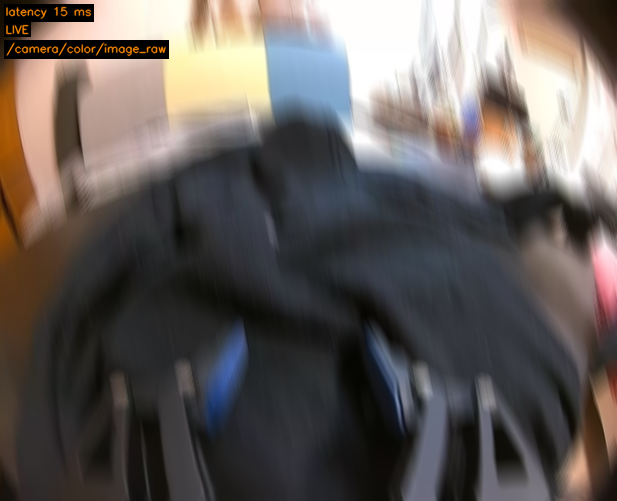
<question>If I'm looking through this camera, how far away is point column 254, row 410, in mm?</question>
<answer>87 mm.</answer>
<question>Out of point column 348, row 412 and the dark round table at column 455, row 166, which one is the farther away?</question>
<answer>The dark round table at column 455, row 166.</answer>
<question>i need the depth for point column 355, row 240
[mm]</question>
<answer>148 mm.</answer>
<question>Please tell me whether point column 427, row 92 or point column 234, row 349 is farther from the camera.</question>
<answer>Point column 427, row 92.</answer>
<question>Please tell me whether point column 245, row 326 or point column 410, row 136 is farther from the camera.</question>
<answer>Point column 410, row 136.</answer>
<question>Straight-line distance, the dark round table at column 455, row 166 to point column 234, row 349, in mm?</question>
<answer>562 mm.</answer>
